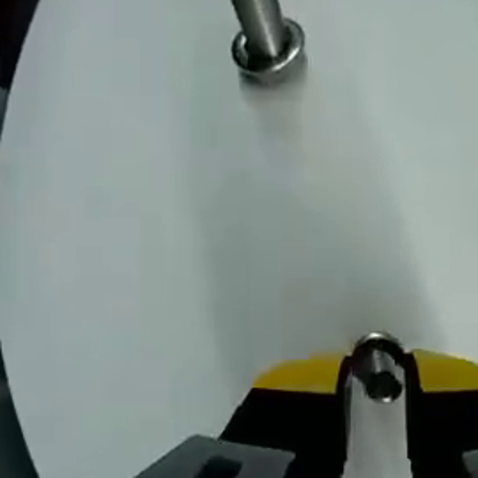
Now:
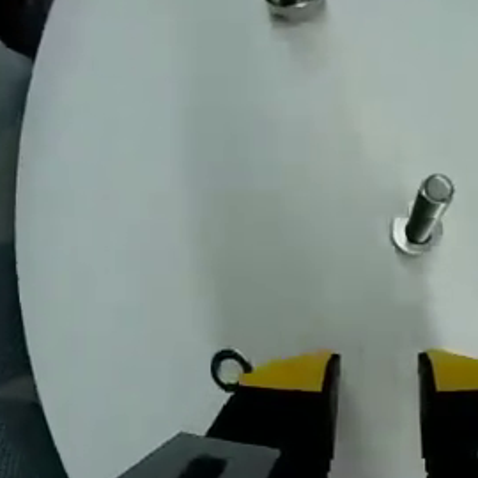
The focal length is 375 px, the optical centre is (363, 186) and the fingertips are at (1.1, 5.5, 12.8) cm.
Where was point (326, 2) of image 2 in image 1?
[306, 56]
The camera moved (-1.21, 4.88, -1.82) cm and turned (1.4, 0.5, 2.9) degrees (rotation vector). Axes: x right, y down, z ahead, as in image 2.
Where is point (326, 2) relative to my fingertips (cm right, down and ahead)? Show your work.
Same point in image 1: (306, 56)
Lens distortion: too large to triangulate
Estimated depth ≈ 20.3 cm
Right of the camera ≈ -2.2 cm
Down from the camera ≈ -10.9 cm
From the fingertips = (right, down, depth) − fingertips = (-2.2, -10.9, 20.3) − (1.1, 5.5, 12.8) = (-3.3, -16.4, 7.5) cm
Between the fingers? no
